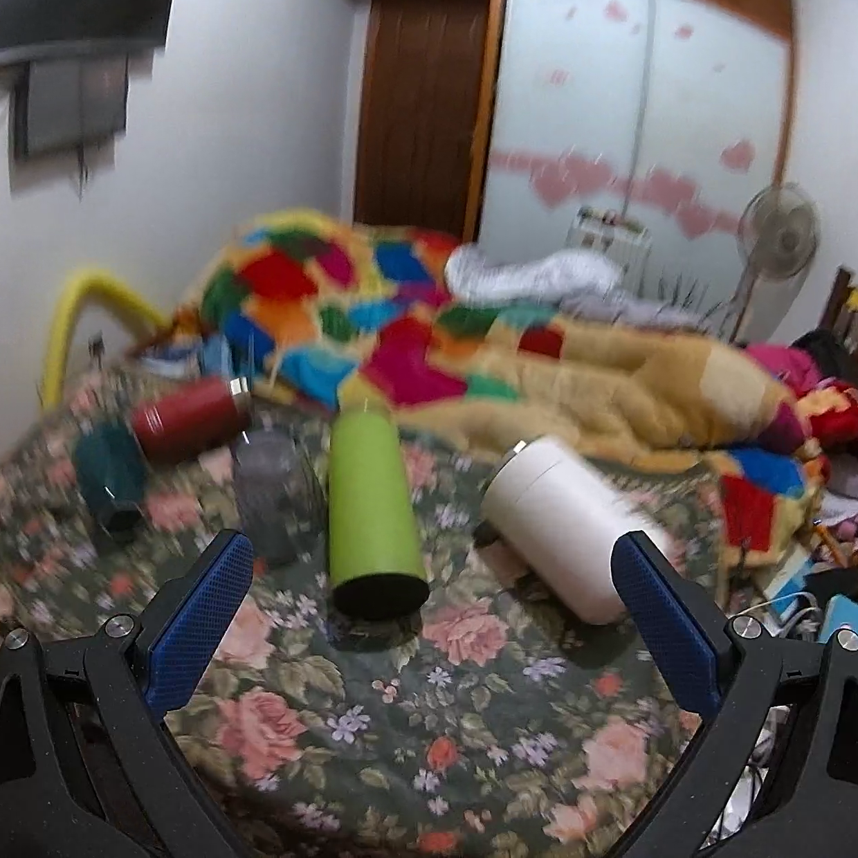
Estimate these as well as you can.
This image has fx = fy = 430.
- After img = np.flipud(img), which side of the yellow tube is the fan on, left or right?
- Right.
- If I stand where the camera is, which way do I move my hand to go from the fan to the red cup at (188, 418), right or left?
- Left.
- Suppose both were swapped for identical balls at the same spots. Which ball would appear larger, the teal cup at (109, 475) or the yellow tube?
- The teal cup.
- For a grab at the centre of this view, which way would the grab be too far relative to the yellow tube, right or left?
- Right.
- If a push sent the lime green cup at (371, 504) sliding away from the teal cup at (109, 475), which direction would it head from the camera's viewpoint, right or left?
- Right.
